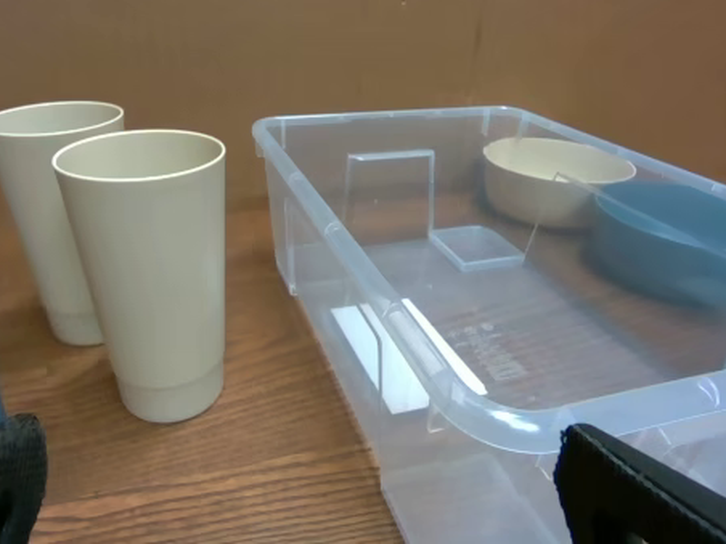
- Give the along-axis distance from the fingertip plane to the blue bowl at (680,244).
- 26 cm
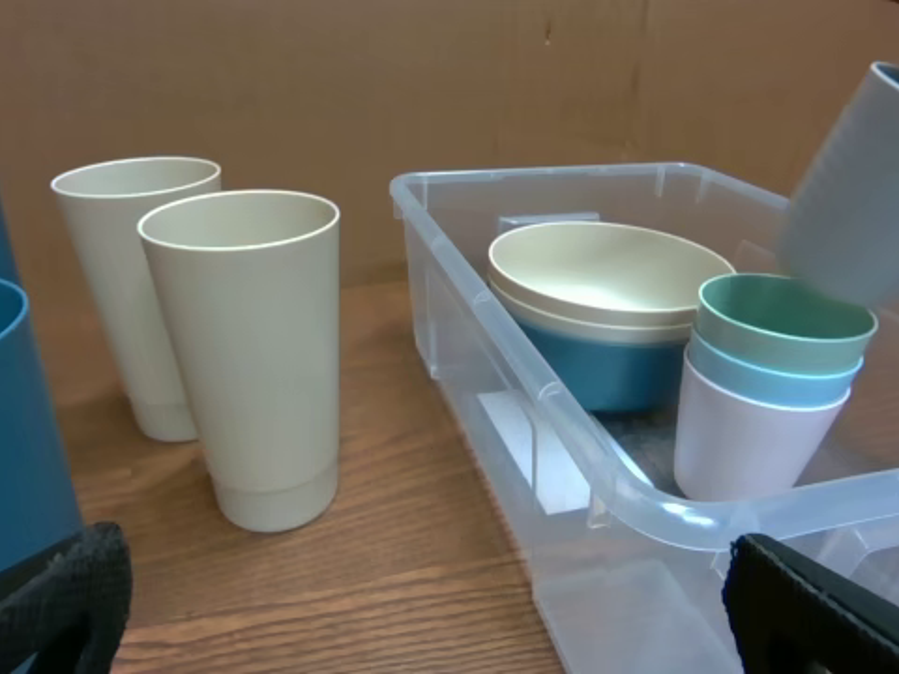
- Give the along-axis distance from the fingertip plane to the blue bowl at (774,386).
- 17 cm
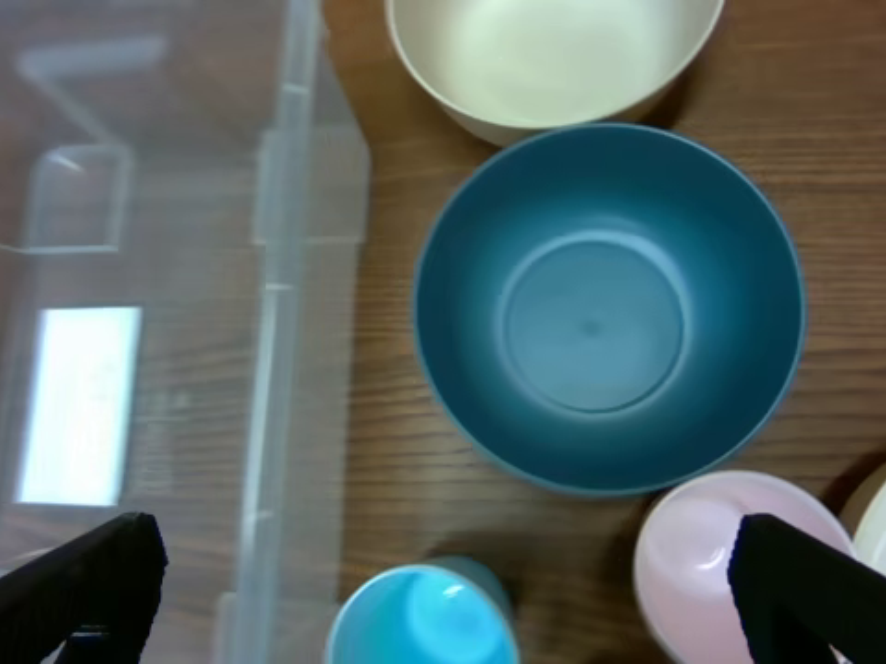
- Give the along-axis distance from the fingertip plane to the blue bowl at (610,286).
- 23 cm
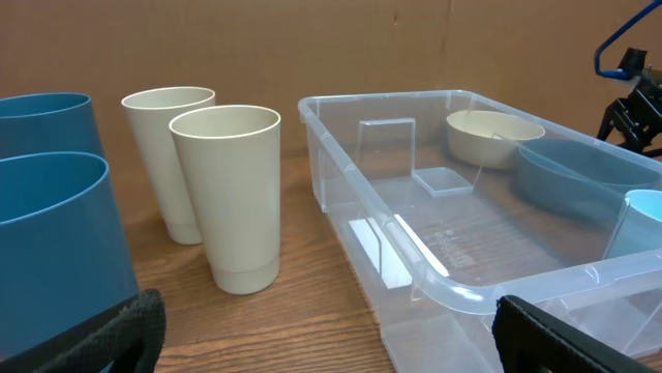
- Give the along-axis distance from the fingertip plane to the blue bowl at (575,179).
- 26 cm
